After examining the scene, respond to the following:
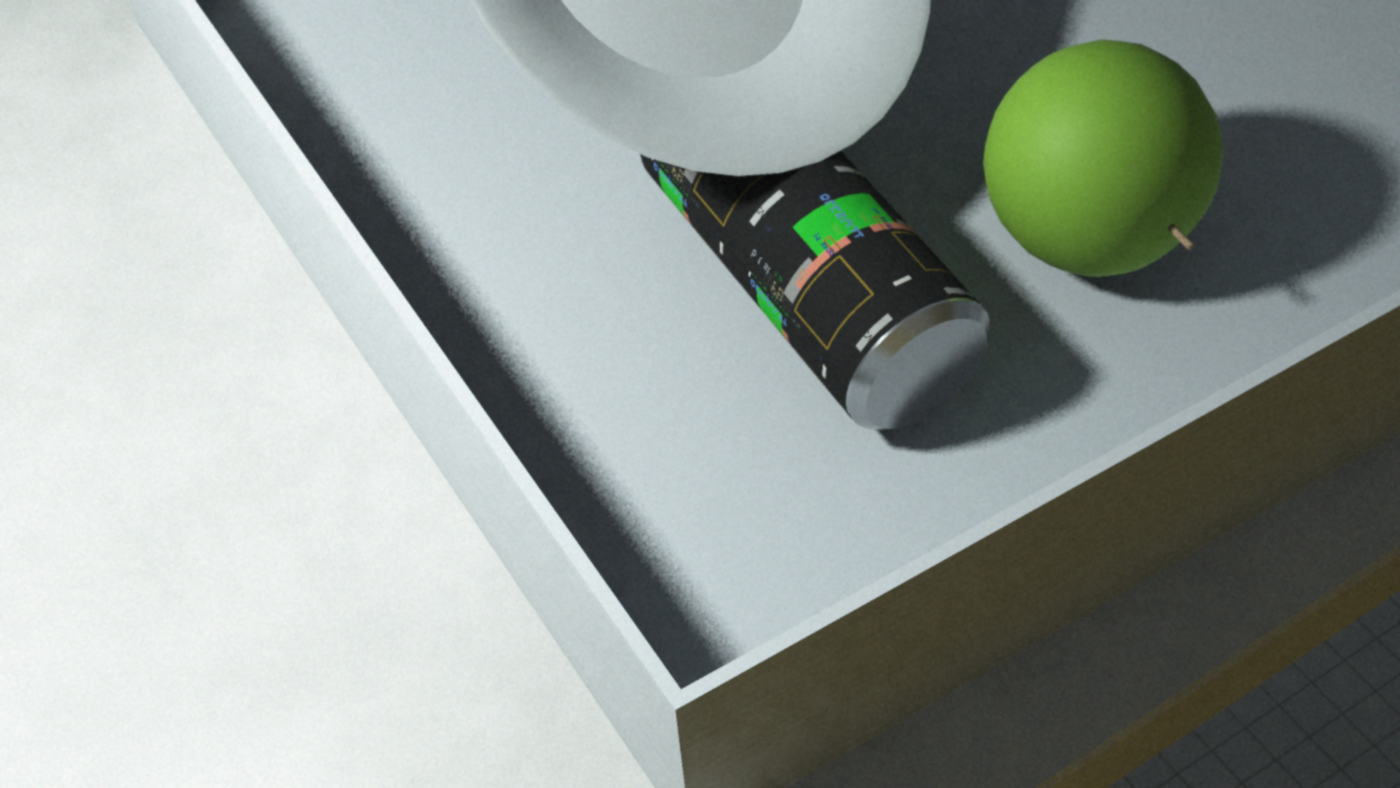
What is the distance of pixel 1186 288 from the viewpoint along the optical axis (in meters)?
0.780

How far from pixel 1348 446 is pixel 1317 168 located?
12.3cm

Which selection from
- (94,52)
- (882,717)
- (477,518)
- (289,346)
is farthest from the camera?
(94,52)

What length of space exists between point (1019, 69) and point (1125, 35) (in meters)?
0.042

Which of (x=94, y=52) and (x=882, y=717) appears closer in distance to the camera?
(x=882, y=717)

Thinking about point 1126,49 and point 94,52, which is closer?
point 1126,49

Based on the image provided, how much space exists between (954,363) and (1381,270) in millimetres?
155

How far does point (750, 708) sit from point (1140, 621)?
0.458 ft

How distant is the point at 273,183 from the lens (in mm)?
784

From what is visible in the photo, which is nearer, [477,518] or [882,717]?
[882,717]

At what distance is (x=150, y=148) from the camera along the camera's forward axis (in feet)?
2.780

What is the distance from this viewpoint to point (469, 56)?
33.97 inches

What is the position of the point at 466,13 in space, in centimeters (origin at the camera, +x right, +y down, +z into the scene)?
(-8.6, -14.0, 87.7)

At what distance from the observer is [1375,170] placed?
31.75 inches

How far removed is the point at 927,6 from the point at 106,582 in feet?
1.066

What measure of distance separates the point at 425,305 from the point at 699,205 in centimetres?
10.0

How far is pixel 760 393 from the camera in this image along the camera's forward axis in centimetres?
76.3

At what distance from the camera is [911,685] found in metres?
0.678

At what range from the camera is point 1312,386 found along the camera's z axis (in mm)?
685

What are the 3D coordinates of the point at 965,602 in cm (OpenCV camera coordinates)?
(7.4, 5.8, 66.0)

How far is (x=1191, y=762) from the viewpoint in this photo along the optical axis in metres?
1.556

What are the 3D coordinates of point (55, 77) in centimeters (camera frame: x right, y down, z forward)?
(-23.7, -11.6, 87.2)

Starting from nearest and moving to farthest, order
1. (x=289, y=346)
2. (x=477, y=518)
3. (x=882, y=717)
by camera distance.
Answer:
(x=882, y=717)
(x=477, y=518)
(x=289, y=346)
